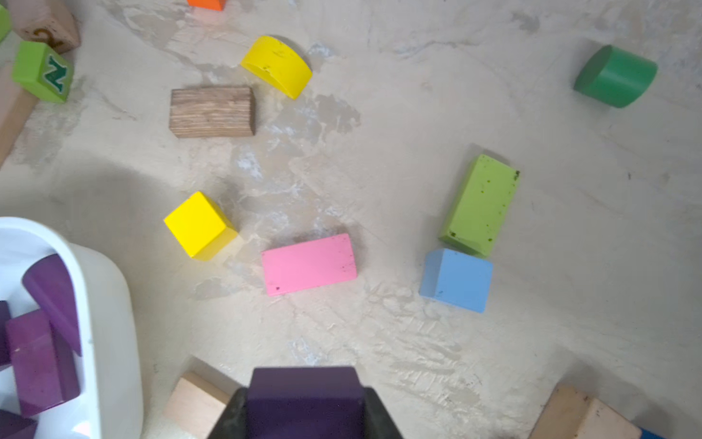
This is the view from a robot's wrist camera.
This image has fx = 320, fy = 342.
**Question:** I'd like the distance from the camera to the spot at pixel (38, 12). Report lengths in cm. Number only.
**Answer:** 21.1

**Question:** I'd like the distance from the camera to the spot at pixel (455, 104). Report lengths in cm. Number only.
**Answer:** 26.3

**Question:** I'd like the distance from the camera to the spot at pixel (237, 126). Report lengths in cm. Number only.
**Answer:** 22.7

